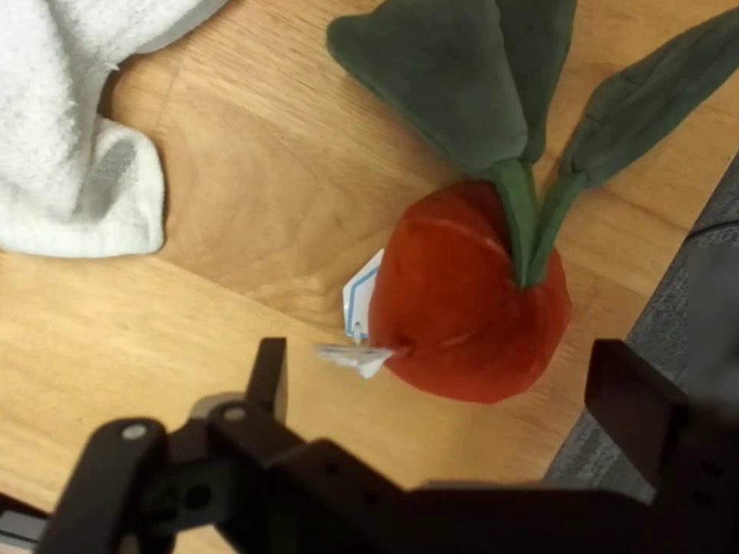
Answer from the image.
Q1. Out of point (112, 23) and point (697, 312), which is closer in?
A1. Point (112, 23)

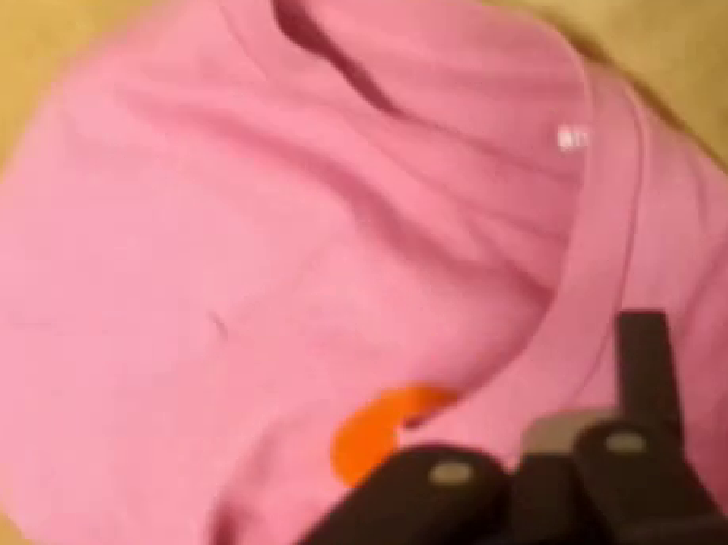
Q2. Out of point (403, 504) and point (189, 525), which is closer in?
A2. Point (403, 504)

